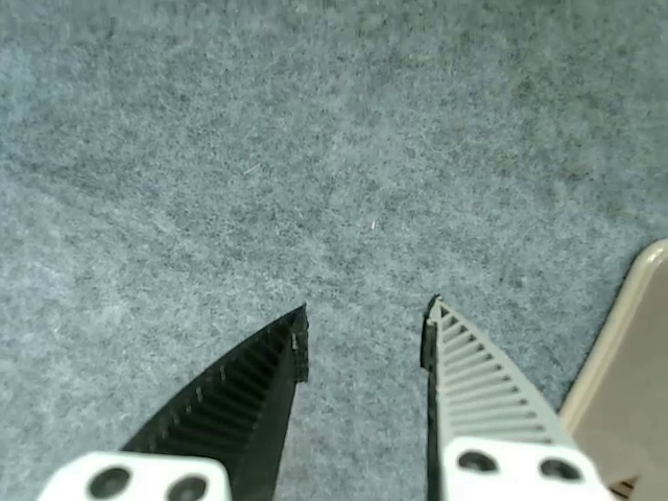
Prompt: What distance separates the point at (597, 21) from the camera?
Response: About 159 millimetres.

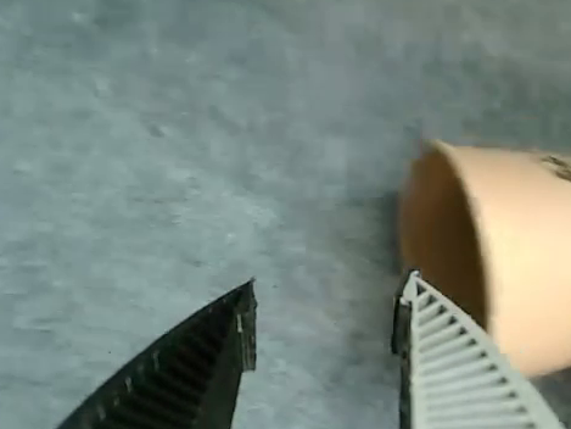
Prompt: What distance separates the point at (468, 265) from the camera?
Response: About 201 millimetres.

